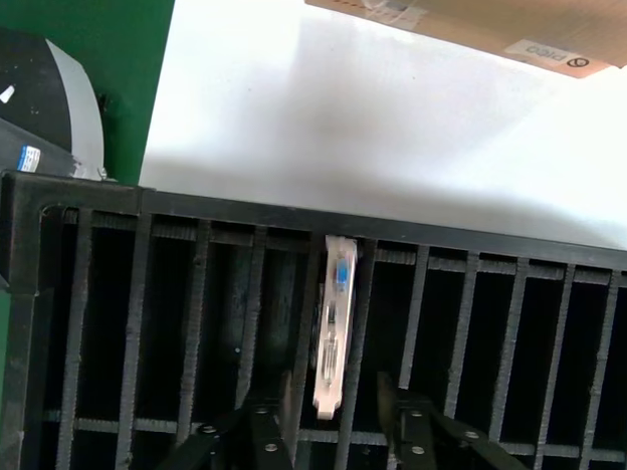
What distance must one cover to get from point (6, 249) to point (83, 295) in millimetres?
52

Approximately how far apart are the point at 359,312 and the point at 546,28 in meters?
0.282

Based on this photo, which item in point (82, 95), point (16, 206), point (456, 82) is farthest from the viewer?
point (82, 95)

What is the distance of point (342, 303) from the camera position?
266 mm

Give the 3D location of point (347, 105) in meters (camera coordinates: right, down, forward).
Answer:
(0.032, -0.122, 0.374)

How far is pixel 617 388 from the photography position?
31.2 centimetres

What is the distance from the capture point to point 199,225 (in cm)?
26.0

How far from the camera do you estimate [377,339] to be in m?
0.314

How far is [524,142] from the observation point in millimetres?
397

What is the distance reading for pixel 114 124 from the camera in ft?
3.510

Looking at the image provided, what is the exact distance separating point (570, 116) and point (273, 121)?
1.001ft

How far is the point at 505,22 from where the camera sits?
0.327m

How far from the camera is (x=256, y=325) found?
0.279m

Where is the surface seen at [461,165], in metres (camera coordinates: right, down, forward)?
(0.148, -0.070, 0.391)

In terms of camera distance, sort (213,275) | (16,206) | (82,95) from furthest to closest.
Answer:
(82,95) → (213,275) → (16,206)

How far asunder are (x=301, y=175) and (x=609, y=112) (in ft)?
1.093

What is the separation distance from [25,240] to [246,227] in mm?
130

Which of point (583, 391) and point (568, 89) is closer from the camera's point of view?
point (583, 391)

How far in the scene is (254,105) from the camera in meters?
0.366

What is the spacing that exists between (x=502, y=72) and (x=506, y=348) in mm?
269

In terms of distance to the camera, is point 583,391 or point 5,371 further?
point 583,391

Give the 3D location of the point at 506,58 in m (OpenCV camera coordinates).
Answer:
(0.192, -0.175, 0.387)
